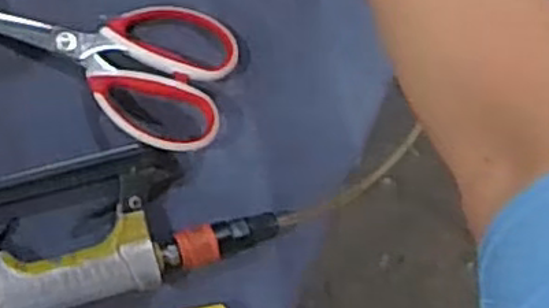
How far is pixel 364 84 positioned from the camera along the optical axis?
0.66 metres

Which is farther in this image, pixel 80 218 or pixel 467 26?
pixel 80 218

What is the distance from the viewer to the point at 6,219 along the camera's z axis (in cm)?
56.4

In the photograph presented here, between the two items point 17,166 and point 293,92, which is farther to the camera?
point 293,92

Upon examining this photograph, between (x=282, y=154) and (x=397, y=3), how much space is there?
17.6cm

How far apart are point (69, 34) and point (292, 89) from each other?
0.561 feet

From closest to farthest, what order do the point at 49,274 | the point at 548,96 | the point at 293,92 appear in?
the point at 548,96 → the point at 49,274 → the point at 293,92

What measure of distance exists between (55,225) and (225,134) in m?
0.14

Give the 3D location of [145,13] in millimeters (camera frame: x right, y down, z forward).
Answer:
(-90, -99, 588)

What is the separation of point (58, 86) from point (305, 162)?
7.55 inches

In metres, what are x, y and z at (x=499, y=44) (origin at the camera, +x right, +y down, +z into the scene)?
(0.108, -0.053, 0.441)

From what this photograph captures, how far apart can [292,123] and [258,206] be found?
68mm

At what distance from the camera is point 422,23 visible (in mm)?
475

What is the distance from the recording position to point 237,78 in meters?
0.62

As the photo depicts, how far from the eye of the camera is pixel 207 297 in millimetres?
619

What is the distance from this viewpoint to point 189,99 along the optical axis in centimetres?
58.4

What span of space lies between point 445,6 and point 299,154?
20.2 centimetres

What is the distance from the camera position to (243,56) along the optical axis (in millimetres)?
622

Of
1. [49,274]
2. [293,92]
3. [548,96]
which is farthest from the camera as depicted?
[293,92]

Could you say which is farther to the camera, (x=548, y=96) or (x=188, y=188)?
(x=188, y=188)

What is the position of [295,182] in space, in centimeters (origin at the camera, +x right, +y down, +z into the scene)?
(1.5, 2.2, 63.2)

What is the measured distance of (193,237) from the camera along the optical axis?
58.1 centimetres

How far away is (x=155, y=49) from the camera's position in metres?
0.59
